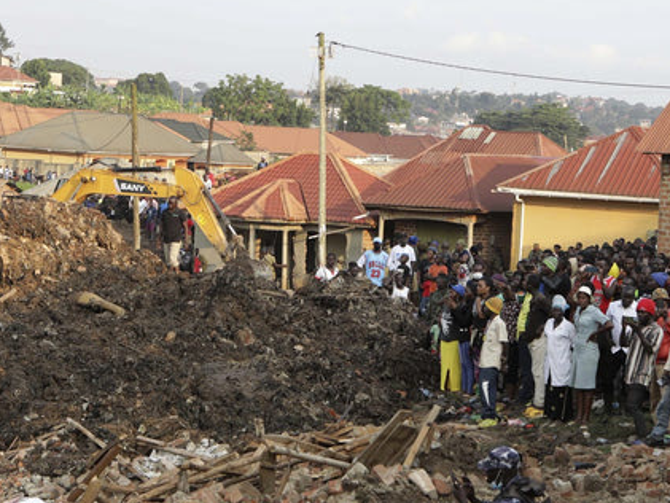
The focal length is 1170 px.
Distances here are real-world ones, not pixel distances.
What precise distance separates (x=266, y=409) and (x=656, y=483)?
5.62 metres

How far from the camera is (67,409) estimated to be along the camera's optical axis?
45.9ft

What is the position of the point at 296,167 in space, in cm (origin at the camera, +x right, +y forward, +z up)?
(-106, 3262, 231)

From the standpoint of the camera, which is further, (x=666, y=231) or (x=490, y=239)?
(x=490, y=239)

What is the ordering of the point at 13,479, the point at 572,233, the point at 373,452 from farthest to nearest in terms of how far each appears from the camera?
1. the point at 572,233
2. the point at 13,479
3. the point at 373,452

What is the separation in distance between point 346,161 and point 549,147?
1204 cm

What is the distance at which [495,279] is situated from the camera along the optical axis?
14716mm

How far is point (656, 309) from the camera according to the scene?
1174cm

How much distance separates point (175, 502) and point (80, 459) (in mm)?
2941

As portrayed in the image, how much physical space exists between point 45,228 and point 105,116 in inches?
1438

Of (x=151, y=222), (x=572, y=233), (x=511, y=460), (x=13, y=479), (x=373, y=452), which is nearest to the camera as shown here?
(x=511, y=460)

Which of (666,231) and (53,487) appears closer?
(53,487)

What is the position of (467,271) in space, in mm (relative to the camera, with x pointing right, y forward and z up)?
(1947, 17267, -293)

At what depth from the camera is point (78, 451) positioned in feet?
42.1

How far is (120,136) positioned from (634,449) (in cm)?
4600

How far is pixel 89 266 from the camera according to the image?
67.1 feet

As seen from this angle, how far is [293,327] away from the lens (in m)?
17.8

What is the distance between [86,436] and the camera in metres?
13.1

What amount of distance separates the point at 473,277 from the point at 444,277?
1.42 metres

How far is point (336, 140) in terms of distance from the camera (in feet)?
236

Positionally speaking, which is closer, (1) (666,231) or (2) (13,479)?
(2) (13,479)

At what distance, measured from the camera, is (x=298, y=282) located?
27992 millimetres

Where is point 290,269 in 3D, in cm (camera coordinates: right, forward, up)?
(-113, 2977, -47)
